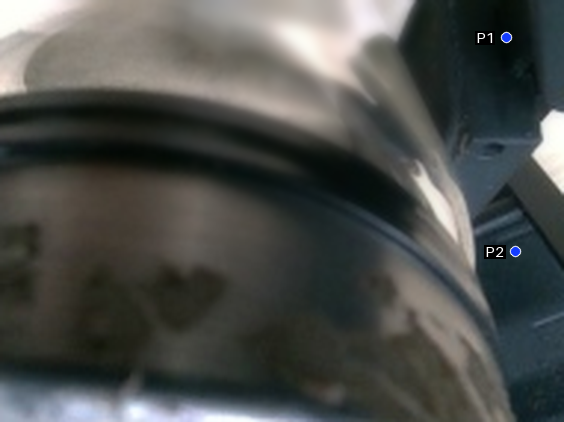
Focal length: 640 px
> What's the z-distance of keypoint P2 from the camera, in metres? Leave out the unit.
0.206
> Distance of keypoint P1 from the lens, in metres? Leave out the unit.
0.076
